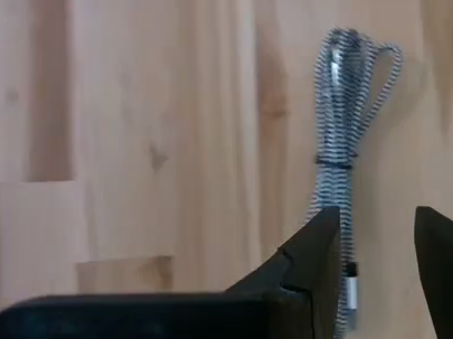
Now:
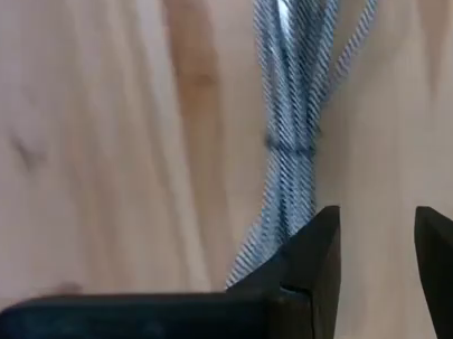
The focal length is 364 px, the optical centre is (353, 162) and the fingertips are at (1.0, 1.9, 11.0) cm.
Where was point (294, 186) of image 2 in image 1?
[335, 192]
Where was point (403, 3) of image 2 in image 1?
[421, 67]
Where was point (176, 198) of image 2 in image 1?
[247, 200]
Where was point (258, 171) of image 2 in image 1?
[309, 184]
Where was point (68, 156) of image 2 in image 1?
[181, 160]
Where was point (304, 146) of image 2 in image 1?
[345, 164]
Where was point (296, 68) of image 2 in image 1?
[342, 109]
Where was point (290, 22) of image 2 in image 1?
[339, 78]
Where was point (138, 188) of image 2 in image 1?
[222, 189]
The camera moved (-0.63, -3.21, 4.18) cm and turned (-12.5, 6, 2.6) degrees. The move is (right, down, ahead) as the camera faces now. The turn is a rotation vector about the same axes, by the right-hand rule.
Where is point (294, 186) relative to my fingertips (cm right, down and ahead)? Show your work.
In image 1: (335, 192)
Lens distortion: small
Without the rotation = (335, 192) rotated by (12.5, -6, -2.6) degrees = (296, 114)
Disparity in y = 114 - 186 = -72 px
Pixels from centre = 114 - 162 = -48 px
Depth = (focal length * move down - pixels from centre * move ahead) / disparity = (364 * (-3.21) - (-48) * 4.18) / (-72) = (-1168.44 - (-200.64)) / (-72) = -967.8 / (-72) = 13.4 cm
Right of the camera = (x - centre x) * depth / focal length = (294 - 353) * 13.4 / 364 = -2.2 cm
Down from the camera = (y - centre y) * depth / focal length = (186 - 162) * 13.4 / 364 = 0.9 cm
Offset = (right, down, depth) - fingertips = (-2.2, 0.9, 13.4) - (1.0, 1.9, 11.0) = (-3.2, -1.0, 2.4) cm
Between the fingers? no
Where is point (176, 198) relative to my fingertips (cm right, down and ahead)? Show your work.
In image 1: (247, 200)
Lens distortion: small
Without the rotation = (247, 200) rotated by (12.5, -6, -2.6) degrees = (204, 126)
Disparity in y = 126 - 198 = -72 px
Pixels from centre = 126 - 162 = -36 px
Depth = (focal length * move down - pixels from centre * move ahead) / disparity = (364 * (-3.21) - (-36) * 4.18) / (-72) = (-1168.44 - (-150.48)) / (-72) = -1017.96 / (-72) = 14.1 cm
Right of the camera = (x - centre x) * depth / focal length = (176 - 353) * 14.1 / 364 = -6.9 cm
Down from the camera = (y - centre y) * depth / focal length = (198 - 162) * 14.1 / 364 = 1.4 cm
Offset = (right, down, depth) - fingertips = (-6.9, 1.4, 14.1) - (1.0, 1.9, 11.0) = (-7.9, -0.5, 3.1) cm
Between the fingers? no
